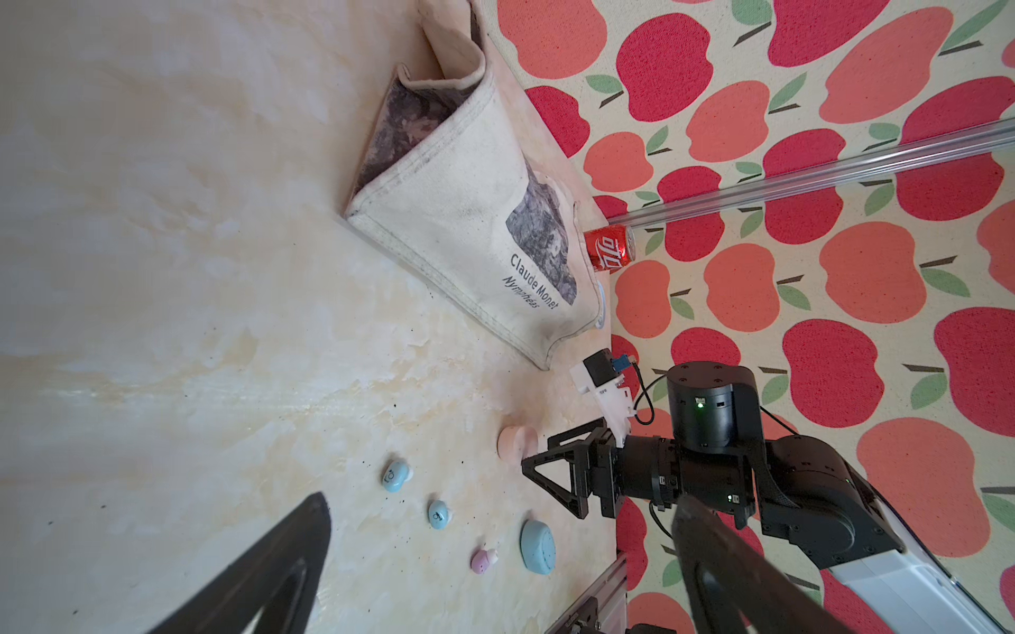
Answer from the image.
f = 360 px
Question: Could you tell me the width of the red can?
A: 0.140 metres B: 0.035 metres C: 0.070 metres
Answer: C

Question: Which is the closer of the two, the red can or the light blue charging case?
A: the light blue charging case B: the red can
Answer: A

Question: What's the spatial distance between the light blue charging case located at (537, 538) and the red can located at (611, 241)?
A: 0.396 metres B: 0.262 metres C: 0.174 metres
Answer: A

